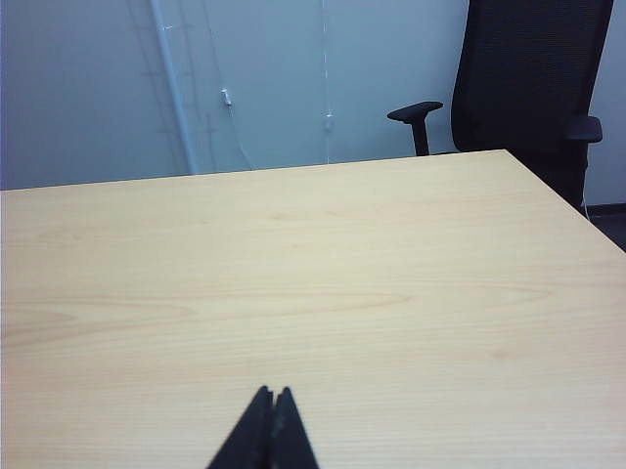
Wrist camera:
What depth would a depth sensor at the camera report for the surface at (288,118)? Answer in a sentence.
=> Looking through the camera, the surface at (288,118) is about 175.9 cm away.
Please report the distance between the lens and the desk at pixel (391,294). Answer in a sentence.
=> The desk at pixel (391,294) has a depth from the camera of 39.4 cm.
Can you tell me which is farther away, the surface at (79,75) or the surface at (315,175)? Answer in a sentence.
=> Between the surface at (79,75) and the surface at (315,175), the object deeper in the scene is the surface at (79,75).
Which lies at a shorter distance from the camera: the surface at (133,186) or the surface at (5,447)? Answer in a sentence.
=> Of the surface at (133,186) and the surface at (5,447), nearest the camera position is the surface at (5,447).
